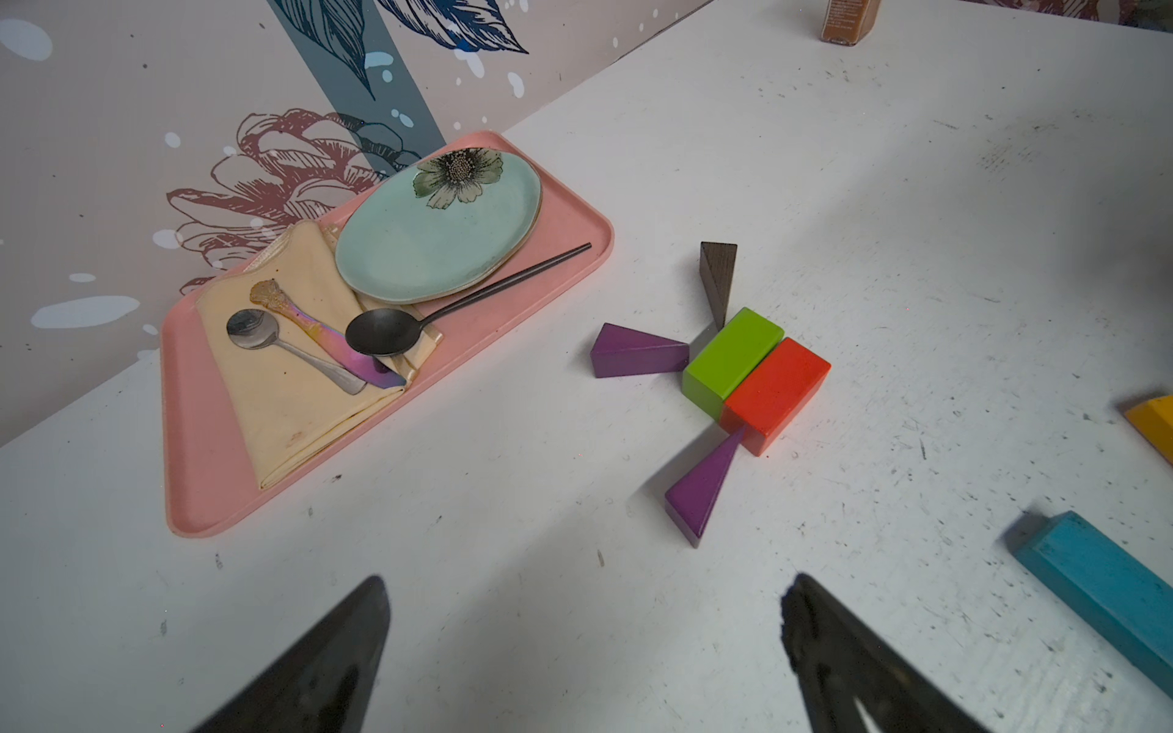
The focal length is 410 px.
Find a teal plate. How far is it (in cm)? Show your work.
Location: (446, 220)
Endpoints: (340, 274), (539, 178)
Apparent span = sqrt((539 - 340)**2 + (274 - 178)**2) = 221 px
True span ~ 19.6 cm
Distance from the camera = focal length * true span / apparent span = 410 * 19.6 / 221 = 36.4 cm
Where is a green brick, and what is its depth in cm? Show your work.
Location: (747, 339)
Endpoints: (695, 403), (763, 317)
Apparent span = sqrt((763 - 695)**2 + (403 - 317)**2) = 110 px
True span ~ 6.6 cm
Distance from the camera = focal length * true span / apparent span = 410 * 6.6 / 110 = 24.6 cm
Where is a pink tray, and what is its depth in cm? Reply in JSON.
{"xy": [209, 482], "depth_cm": 30.0}
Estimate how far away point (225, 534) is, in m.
0.279
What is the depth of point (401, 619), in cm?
23.2
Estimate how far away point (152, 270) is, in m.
0.384
